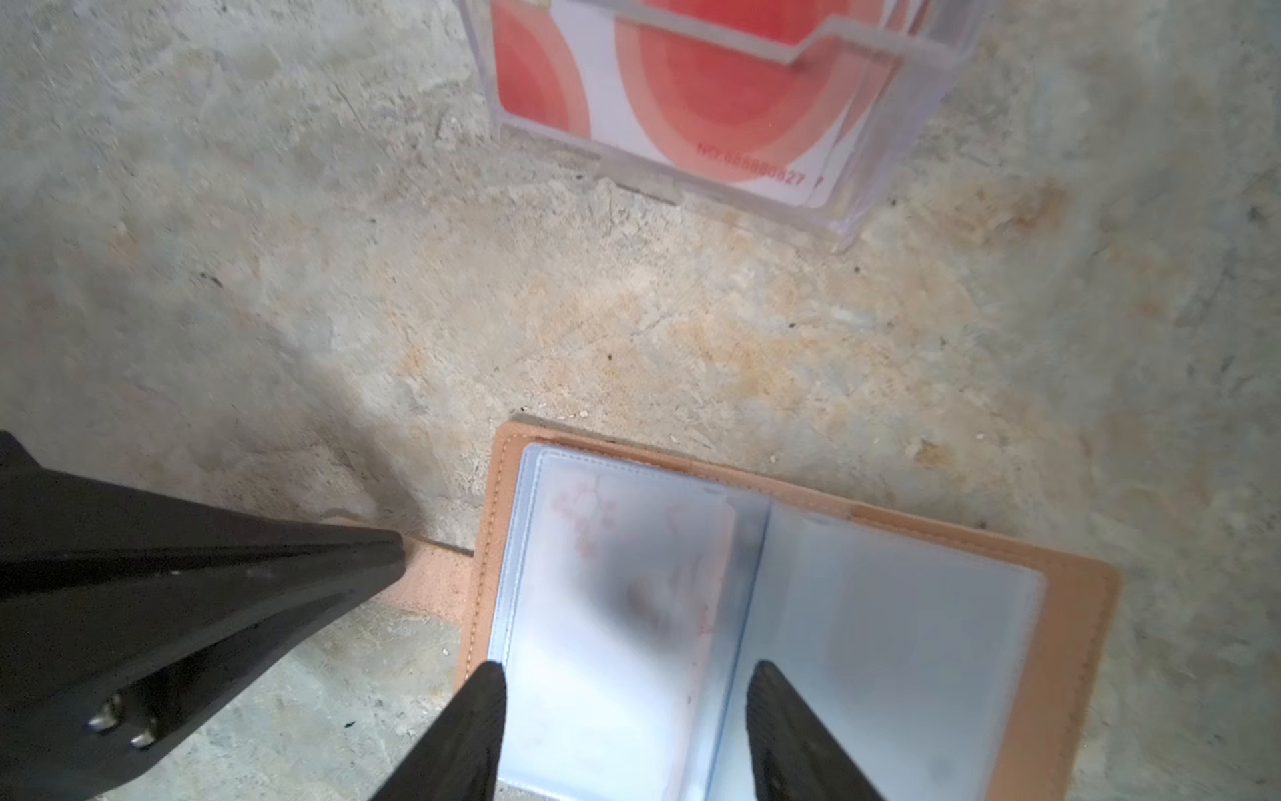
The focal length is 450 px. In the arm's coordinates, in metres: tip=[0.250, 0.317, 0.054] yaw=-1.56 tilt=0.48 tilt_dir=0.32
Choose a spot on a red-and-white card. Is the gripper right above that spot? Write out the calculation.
Red-and-white card: pixel (694, 83)
Where the gripper would land: (642, 614)
Error right in the image ≈ 0.013 m
Error up in the image ≈ 0.122 m
Image right, in the arm's axes = (cos(yaw), sin(yaw)) = (cos(-1.56), sin(-1.56)) = (0.011, -1.000)
Image up, in the arm's axes = (-sin(yaw), cos(yaw)) = (1.000, 0.011)
Move = error right × image right + error up × image up = 0.013 × (0.011, -1.000) + 0.122 × (1.000, 0.011) = (0.122, -0.012) m
New position = tip + move = (0.250, 0.317) + (0.122, -0.012) = (0.372, 0.305) m
Length of the move = √(0.122² + (-0.012)²) = 0.123 m
Lined up (within 0.02 m)? 0.123 ≥ 0.02, so no
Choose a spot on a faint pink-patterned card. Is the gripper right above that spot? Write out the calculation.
Faint pink-patterned card: pixel (623, 555)
Where the gripper would land: (642, 614)
Error right in the image ≈ -0.006 m
Error up in the image ≈ 0.016 m
Image right, in the arm's axes = (cos(yaw), sin(yaw)) = (cos(-1.56), sin(-1.56)) = (0.011, -1.000)
Image up, in the arm's axes = (-sin(yaw), cos(yaw)) = (1.000, 0.011)
Move = error right × image right + error up × image up = -0.006 × (0.011, -1.000) + 0.016 × (1.000, 0.011) = (0.016, 0.006) m
New position = tip + move = (0.250, 0.317) + (0.016, 0.006) = (0.266, 0.323) m
Length of the move = √(0.016² + 0.006²) = 0.017 m
Lined up (within 0.02 m)? 0.017 < 0.02, so yes
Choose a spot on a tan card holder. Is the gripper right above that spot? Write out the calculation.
Tan card holder: pixel (1081, 623)
Where the gripper would land: (642, 614)
Error right in the image ≈ 0.110 m
Error up in the image ≈ 0.006 m, after correcting for the viewing angle (in raw pixels, the point is below the landing spot)
Image right, in the arm's axes = (cos(yaw), sin(yaw)) = (cos(-1.56), sin(-1.56)) = (0.011, -1.000)
Image up, in the arm's axes = (-sin(yaw), cos(yaw)) = (1.000, 0.011)
Move = error right × image right + error up × image up = 0.110 × (0.011, -1.000) + 0.006 × (1.000, 0.011) = (0.007, -0.110) m
New position = tip + move = (0.250, 0.317) + (0.007, -0.110) = (0.257, 0.207) m
Length of the move = √(0.007² + (-0.110)²) = 0.110 m
Lined up (within 0.02 m)? 0.110 ≥ 0.02, so no
